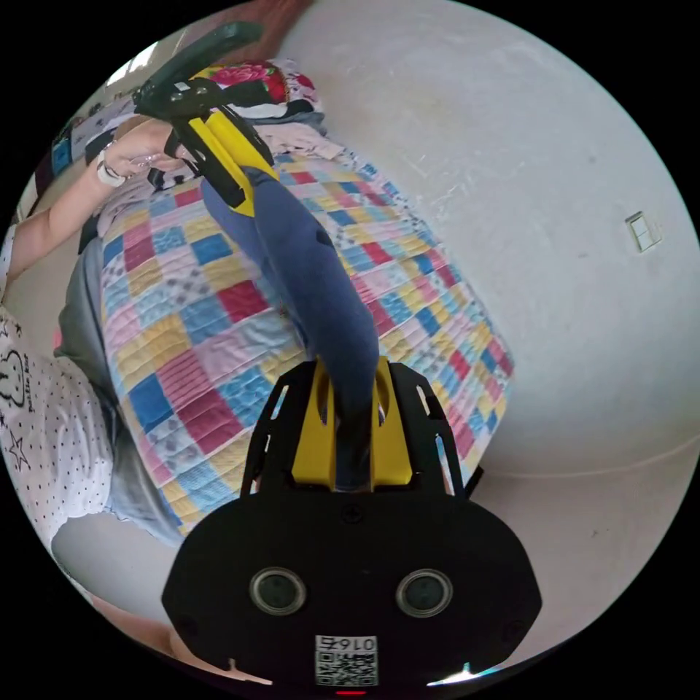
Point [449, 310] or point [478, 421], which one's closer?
point [478, 421]
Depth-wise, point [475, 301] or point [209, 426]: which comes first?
point [209, 426]
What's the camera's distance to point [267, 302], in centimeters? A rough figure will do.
34 centimetres
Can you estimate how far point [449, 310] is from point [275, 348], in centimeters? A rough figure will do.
50 centimetres
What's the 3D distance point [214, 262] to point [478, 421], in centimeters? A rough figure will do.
73 centimetres
